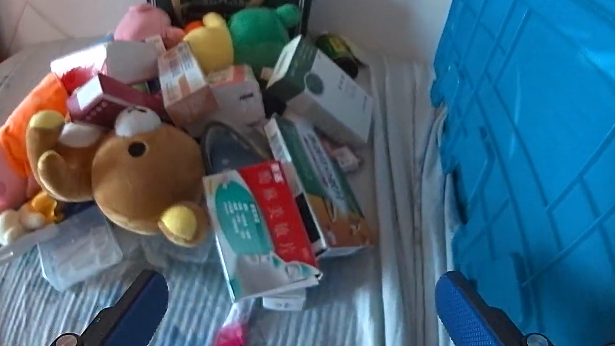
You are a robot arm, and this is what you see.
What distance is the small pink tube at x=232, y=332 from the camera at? about 25.8 centimetres
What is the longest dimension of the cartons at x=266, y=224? about 10.7 centimetres
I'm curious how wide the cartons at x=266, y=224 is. about 7.2 centimetres
